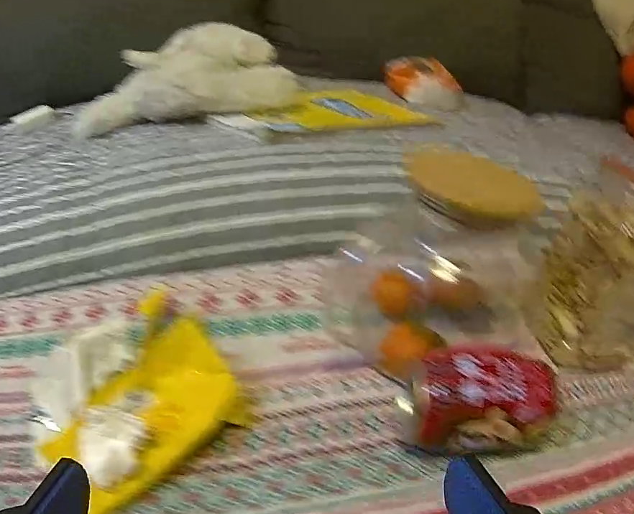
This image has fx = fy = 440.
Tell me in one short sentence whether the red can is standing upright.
No, the red can is lying on its side.
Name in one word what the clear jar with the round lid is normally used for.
Storage
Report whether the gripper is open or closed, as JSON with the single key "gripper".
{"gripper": "open"}
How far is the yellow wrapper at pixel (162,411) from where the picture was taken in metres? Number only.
0.223
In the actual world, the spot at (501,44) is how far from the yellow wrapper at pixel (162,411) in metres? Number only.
0.974
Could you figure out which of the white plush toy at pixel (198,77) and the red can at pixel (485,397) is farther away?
white plush toy
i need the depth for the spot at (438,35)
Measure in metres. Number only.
0.814
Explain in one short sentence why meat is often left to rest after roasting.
Resting lets the juices settle back into the meat so it stays moist when cut.
